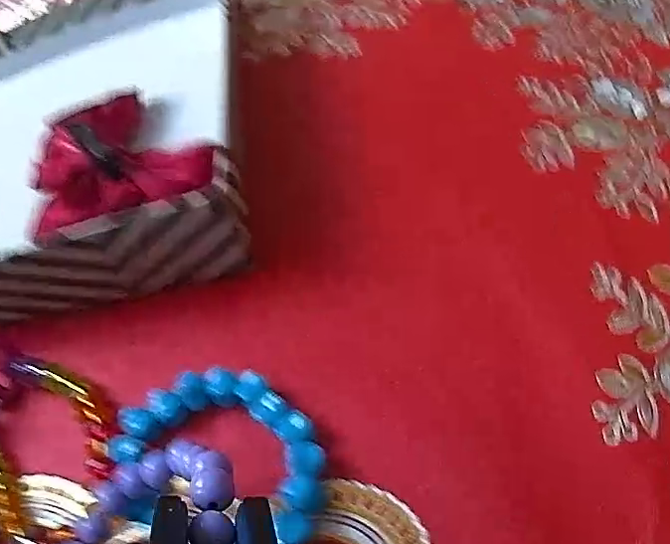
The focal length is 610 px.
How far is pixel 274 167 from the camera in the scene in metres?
0.23

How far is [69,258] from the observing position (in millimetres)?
183

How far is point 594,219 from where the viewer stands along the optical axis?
193 millimetres

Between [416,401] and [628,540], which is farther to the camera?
[416,401]

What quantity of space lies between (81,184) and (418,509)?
6.68 inches

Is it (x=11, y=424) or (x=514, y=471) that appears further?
(x=11, y=424)

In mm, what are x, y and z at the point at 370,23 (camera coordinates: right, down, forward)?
(23, -126, 296)

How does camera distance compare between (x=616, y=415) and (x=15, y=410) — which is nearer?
(x=616, y=415)

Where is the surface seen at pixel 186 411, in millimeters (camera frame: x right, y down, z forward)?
(-43, 40, 170)

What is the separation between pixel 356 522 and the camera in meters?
0.14

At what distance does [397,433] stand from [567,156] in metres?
0.12

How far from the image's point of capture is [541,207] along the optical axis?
200mm

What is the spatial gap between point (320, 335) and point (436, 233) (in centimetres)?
5.2

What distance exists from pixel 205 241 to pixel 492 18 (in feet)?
0.64

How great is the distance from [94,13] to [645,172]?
1.016ft

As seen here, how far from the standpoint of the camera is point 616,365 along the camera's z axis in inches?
6.28

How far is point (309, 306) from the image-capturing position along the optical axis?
0.19 m

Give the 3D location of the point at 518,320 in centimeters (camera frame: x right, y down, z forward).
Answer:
(5.4, 1.3, 17.4)

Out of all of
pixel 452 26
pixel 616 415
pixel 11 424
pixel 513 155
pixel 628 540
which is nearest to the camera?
pixel 628 540

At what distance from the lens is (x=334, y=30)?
0.975ft

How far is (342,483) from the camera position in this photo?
0.15 meters

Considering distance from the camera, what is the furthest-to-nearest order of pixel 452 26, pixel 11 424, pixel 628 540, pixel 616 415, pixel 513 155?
pixel 452 26
pixel 513 155
pixel 11 424
pixel 616 415
pixel 628 540

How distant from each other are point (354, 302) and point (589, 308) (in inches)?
2.85
